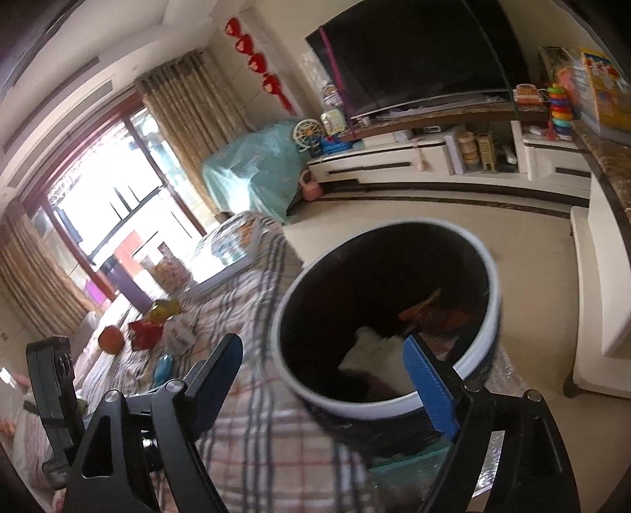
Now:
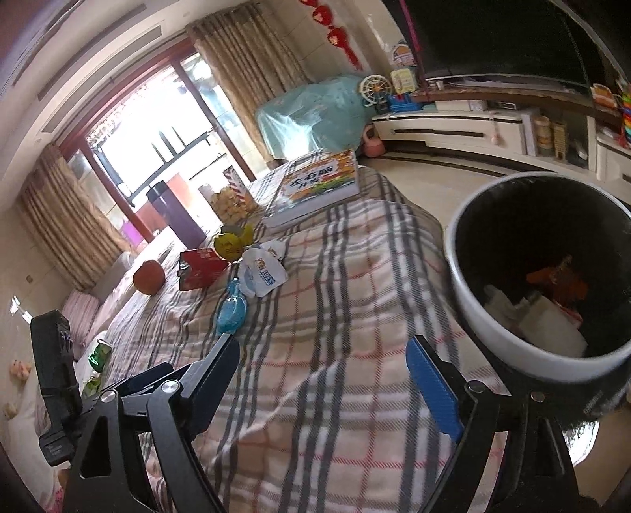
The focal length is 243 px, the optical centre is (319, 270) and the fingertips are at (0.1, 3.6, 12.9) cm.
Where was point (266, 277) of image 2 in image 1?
[180, 341]
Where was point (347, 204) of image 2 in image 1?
[239, 276]
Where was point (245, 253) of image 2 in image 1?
[166, 324]
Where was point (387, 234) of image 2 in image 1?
[252, 304]
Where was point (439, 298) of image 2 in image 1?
[265, 355]
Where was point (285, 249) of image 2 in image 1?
[196, 317]
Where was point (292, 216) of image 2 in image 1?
[205, 287]
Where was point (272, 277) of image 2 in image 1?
[185, 341]
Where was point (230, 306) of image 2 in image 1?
[162, 363]
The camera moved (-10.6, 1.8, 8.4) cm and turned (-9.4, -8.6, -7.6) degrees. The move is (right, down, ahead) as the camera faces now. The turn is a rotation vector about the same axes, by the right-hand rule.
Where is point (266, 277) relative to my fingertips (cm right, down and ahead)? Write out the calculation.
Match in image 1: (180, 341)
Lens distortion: too large to triangulate
Depth ~ 25.5 cm
Right of the camera = (x - centre x) * depth / focal length = (266 - 319) * 25.5 / 243 = -5.6 cm
Down from the camera = (y - centre y) * depth / focal length = (277 - 270) * 25.5 / 243 = 0.7 cm
Offset = (right, down, depth) - fingertips = (-5.6, 0.7, 25.5) - (0.1, 3.6, 12.9) = (-5.7, -2.9, 12.6) cm
Would the fingertips close on that exact spot? no
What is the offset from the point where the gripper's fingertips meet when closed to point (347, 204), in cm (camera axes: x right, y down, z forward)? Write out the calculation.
Match in image 1: (239, 276)
Lens distortion: too large to triangulate
Depth ~ 31.4 cm
Right of the camera ~ 3.7 cm
Down from the camera ~ -8.8 cm
Offset = (right, down, depth) - fingertips = (3.7, -8.8, 31.4) - (0.1, 3.6, 12.9) = (3.6, -12.4, 18.5) cm
Would the fingertips close on that exact spot? no
